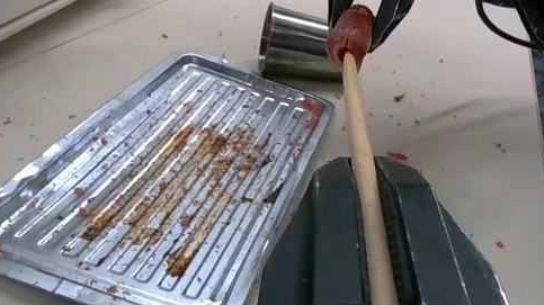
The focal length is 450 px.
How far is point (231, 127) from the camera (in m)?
0.31
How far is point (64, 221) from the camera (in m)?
0.22
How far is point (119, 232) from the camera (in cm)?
22.1
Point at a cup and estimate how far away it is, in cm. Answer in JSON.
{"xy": [295, 42], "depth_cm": 37.1}
